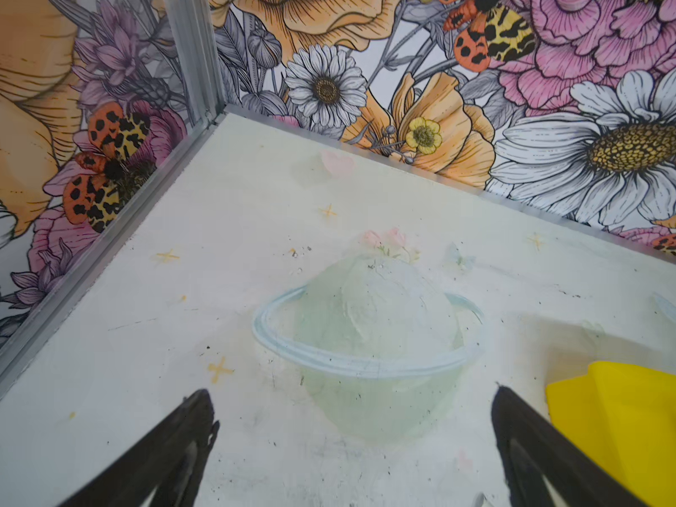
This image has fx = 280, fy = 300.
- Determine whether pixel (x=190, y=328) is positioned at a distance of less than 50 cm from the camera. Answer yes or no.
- Yes.
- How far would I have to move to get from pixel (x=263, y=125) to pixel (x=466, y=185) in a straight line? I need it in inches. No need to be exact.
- About 14 in.
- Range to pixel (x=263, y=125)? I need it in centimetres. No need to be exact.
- About 46 cm.
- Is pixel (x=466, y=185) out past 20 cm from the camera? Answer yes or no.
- Yes.
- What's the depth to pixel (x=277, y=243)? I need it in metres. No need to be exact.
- About 0.36 m.
